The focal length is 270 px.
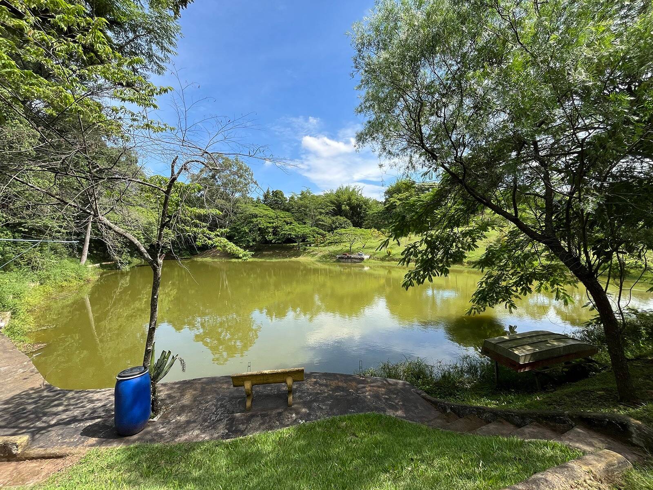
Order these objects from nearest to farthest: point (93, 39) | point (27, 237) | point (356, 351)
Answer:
1. point (93, 39)
2. point (356, 351)
3. point (27, 237)

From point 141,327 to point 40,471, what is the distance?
661 centimetres

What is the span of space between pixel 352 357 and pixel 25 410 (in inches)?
204

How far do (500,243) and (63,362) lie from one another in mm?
9333

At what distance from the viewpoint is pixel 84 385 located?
491cm

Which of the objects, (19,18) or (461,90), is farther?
(19,18)

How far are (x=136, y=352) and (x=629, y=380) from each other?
8.58 metres

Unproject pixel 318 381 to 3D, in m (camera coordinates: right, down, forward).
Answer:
(-0.12, 2.14, 4.26)

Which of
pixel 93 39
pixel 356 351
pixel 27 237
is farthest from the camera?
pixel 27 237

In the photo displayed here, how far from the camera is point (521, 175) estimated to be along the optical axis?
3049mm

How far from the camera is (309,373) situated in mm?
4590

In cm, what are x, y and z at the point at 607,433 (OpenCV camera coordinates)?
(227, 152, 220)

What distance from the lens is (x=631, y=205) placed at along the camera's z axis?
7.87ft

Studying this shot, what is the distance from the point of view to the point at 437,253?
4629 mm

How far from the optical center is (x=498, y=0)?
3.04m

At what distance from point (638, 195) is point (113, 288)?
17.7 meters

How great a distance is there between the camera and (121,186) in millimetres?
3305

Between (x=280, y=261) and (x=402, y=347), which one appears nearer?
(x=402, y=347)

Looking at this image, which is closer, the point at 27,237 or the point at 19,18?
the point at 19,18

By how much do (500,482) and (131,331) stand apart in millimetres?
9242

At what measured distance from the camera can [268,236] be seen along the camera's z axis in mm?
28828

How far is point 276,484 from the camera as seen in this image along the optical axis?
204 cm

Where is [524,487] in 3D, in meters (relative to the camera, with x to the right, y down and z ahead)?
(0.91, 1.11, 1.25)
